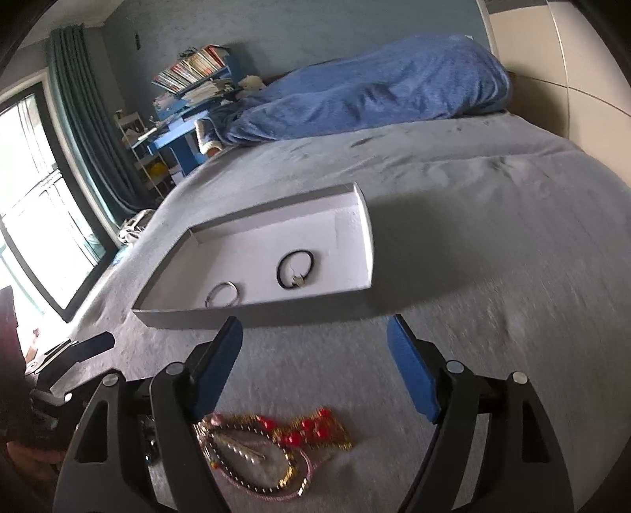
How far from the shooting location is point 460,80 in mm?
562

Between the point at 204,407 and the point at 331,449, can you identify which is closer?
the point at 204,407

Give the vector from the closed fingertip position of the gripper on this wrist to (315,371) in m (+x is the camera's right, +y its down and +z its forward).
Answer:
(0.001, 0.049, 0.042)

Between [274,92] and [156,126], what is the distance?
2.853 feet

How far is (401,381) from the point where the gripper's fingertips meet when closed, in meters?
0.079

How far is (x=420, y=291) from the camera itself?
0.649ft

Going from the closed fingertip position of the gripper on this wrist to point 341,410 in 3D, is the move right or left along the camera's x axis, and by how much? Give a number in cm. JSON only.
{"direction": "right", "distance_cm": 1.9}

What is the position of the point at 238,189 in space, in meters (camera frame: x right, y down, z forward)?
(-0.188, -0.176, 0.575)

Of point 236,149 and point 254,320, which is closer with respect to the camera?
point 254,320

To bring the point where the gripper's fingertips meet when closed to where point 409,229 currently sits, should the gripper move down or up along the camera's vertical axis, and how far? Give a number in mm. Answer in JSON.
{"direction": "up", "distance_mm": 71}

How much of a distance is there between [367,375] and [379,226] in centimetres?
18.4

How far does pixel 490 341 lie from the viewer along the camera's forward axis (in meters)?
0.139

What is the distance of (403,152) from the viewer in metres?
0.467

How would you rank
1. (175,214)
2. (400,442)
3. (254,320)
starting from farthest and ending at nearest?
(175,214)
(254,320)
(400,442)

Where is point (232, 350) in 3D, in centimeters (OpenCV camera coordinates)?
(-3.7, 4.2, 10.1)

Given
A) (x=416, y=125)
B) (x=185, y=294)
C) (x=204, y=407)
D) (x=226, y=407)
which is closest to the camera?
(x=204, y=407)

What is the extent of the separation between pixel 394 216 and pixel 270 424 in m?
0.267

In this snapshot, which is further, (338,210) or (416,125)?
(416,125)

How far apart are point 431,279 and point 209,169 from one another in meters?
0.848

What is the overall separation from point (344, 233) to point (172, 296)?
0.838 ft

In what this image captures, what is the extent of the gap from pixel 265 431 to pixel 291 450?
0.025 m

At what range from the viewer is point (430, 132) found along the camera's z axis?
54.7 centimetres

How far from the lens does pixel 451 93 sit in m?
0.606

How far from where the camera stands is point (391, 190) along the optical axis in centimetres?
35.1

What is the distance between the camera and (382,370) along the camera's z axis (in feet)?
0.513

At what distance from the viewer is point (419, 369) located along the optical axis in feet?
0.246

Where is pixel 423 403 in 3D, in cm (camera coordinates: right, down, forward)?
(3.8, 5.0, 6.6)
